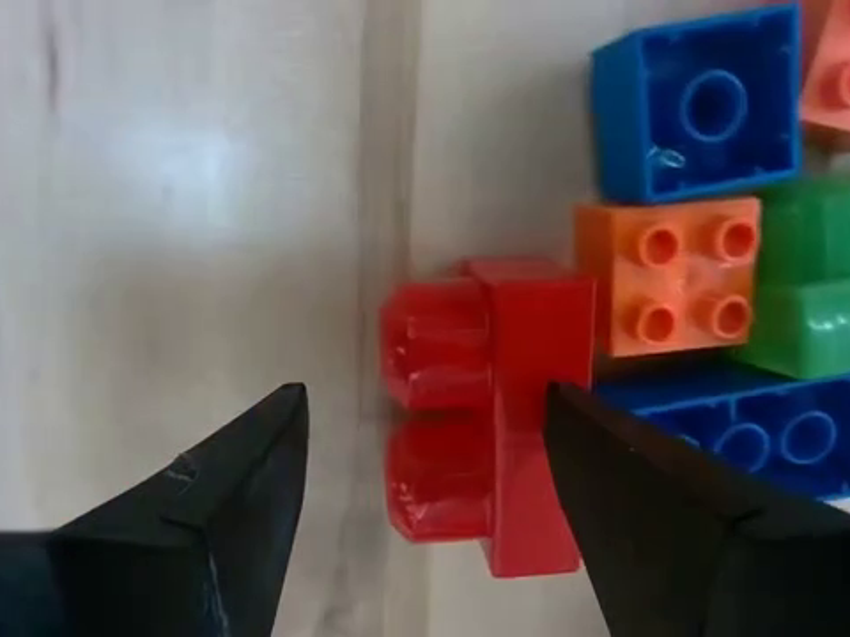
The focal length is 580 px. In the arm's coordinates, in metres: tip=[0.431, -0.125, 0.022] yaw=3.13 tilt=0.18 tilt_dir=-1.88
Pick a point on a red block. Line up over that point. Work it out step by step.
Red block: at (486, 416)
Where the gripper would land: (436, 398)
Offset right in the image ≈ 0.010 m
Offset up in the image ≈ -0.004 m
Image right, in the arm's axes = (cos(yaw), sin(yaw)) = (cos(3.13), sin(3.13)) = (-1.000, 0.012)
Image up, in the arm's axes = (-sin(yaw), cos(yaw)) = (-0.012, -1.000)
Move = offset right × image right + offset up × image up = 0.010 × (-1.000, 0.012) + (-0.004) × (-0.012, -1.000) = (-0.010, 0.004) m
Target = tip + move = (0.431, -0.125) + (-0.010, 0.004) = (0.421, -0.121) m
Length of the move = √((-0.010)² + 0.004²) = 0.011 m
Lined up before moving (within 0.02 m)? 0.011 < 0.02, so yes
